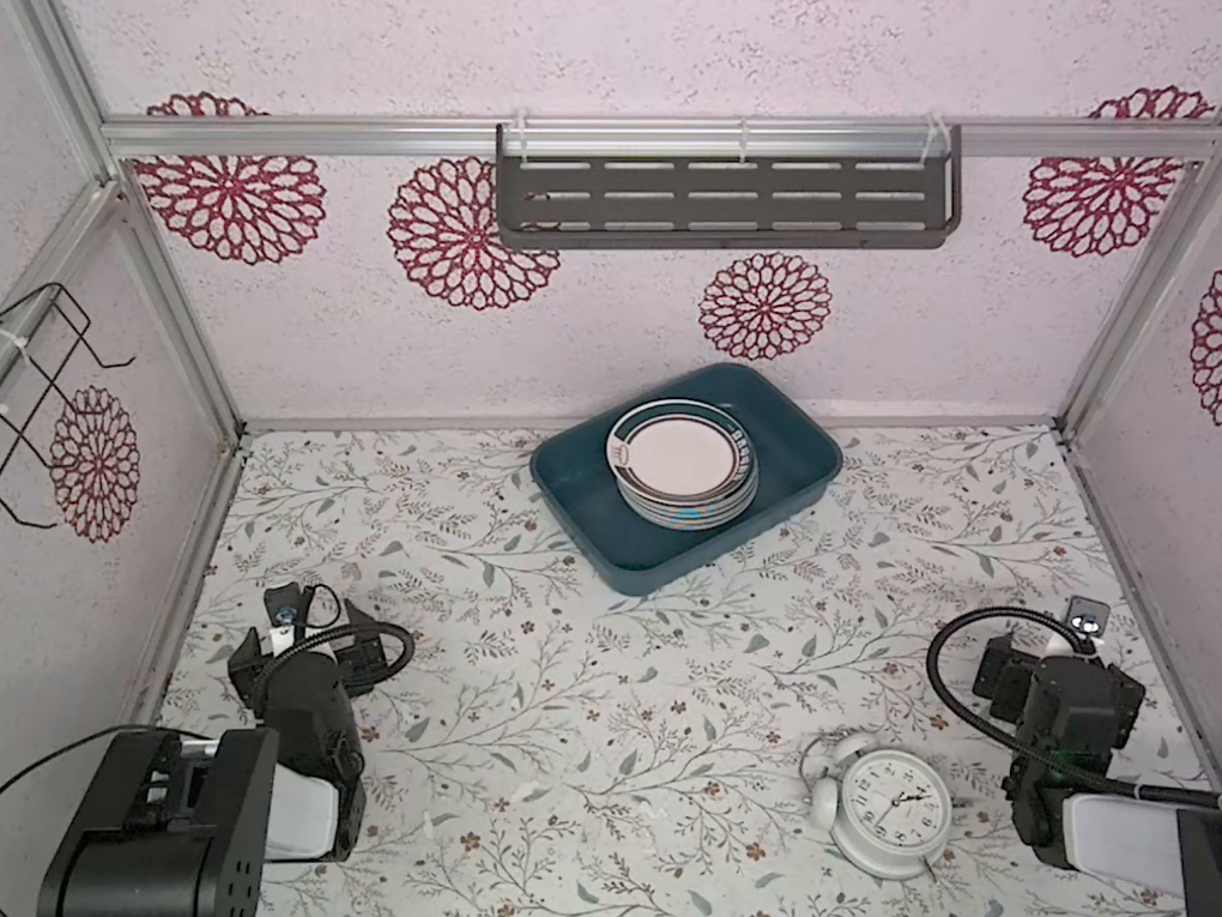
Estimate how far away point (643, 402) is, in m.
1.174
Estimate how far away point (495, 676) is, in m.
0.994
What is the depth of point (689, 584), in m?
1.075
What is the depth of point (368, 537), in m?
1.119
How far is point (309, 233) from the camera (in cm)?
106.2
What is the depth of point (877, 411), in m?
1.291
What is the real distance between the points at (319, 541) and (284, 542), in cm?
4.4
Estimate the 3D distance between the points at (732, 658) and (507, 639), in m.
0.258
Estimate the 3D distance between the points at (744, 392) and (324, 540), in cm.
58.3
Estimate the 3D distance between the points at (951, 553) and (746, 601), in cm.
27.1
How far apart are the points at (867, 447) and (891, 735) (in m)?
0.429
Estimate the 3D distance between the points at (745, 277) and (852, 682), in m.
0.512
